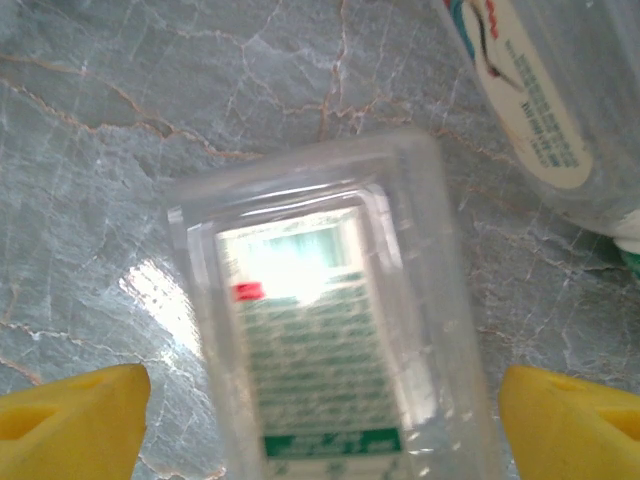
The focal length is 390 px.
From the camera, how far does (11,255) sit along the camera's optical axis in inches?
5.39

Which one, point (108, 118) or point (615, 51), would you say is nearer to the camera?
point (615, 51)

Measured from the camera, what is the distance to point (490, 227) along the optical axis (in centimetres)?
12.6

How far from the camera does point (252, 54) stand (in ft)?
0.418

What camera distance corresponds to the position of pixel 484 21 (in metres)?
0.090

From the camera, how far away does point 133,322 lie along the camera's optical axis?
13.6cm

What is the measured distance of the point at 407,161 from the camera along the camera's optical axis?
127 mm

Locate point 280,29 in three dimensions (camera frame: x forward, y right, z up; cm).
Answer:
(12.6, -1.4, 6.7)

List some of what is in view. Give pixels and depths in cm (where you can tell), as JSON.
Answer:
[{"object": "table", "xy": [110, 110], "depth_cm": 13.1}, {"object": "clear bottle", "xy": [320, 330]}]

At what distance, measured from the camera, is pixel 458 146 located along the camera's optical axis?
0.125 metres

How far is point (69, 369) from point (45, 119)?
88 mm

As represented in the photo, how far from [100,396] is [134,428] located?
0.018m

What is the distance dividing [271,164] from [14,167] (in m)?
0.091

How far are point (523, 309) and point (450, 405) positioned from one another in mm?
40

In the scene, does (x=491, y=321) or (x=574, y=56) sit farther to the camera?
(x=491, y=321)

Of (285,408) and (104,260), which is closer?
(285,408)

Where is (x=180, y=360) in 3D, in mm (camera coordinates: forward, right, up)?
(136, -50, -43)

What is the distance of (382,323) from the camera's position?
70mm
